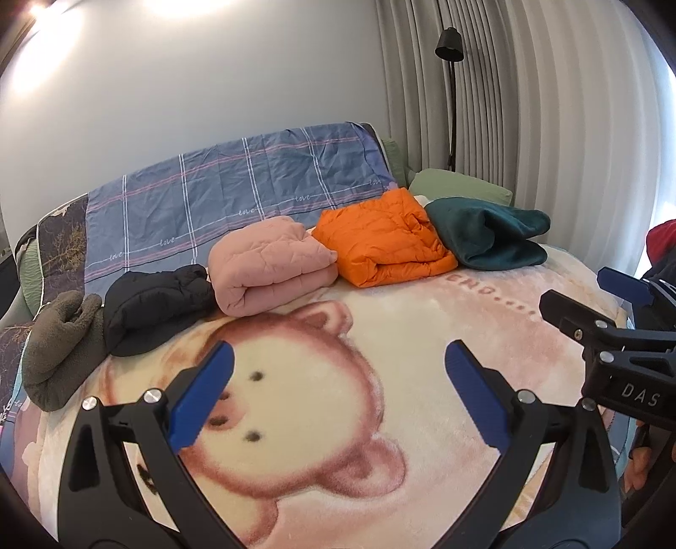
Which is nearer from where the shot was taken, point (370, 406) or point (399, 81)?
point (370, 406)

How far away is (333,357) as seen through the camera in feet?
1.101

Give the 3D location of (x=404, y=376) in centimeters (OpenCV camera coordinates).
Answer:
(8.2, 13.4, 29.2)

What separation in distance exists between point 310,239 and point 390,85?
5.081 ft

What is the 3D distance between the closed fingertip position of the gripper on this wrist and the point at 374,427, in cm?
17.9

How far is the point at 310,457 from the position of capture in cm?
21.4

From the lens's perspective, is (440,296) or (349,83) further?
(349,83)

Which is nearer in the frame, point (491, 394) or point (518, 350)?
point (491, 394)

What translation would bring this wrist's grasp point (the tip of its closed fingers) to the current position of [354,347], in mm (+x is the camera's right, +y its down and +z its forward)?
(22, 75, 216)

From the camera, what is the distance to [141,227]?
33.07 inches

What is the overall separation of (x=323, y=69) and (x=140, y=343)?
1.597 meters

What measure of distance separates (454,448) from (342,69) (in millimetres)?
1774

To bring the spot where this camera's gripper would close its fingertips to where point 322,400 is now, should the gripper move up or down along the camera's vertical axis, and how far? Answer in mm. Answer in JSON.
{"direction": "down", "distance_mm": 122}

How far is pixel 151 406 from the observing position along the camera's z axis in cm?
5.8

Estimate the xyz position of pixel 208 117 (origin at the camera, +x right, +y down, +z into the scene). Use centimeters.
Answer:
(-64.1, -74.7, 100.8)

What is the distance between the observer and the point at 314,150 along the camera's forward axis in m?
1.167

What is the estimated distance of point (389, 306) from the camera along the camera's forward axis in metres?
0.408

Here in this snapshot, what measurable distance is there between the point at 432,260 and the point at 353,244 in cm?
16.2

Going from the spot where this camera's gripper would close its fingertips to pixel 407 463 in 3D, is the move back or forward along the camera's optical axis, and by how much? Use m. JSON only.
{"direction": "forward", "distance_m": 0.064}

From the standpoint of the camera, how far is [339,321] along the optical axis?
396mm

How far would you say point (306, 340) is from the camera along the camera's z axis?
0.368 meters

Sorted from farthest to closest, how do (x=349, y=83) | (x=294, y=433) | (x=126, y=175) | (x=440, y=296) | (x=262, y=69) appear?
(x=349, y=83) → (x=262, y=69) → (x=126, y=175) → (x=440, y=296) → (x=294, y=433)

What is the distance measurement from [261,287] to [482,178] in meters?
1.211

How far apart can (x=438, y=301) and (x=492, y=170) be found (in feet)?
3.354

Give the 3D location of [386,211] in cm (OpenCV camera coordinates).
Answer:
(11.4, -13.5, 60.0)

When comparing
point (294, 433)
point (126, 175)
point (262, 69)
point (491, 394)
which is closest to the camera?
point (491, 394)

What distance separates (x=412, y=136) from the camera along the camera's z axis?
1432 mm
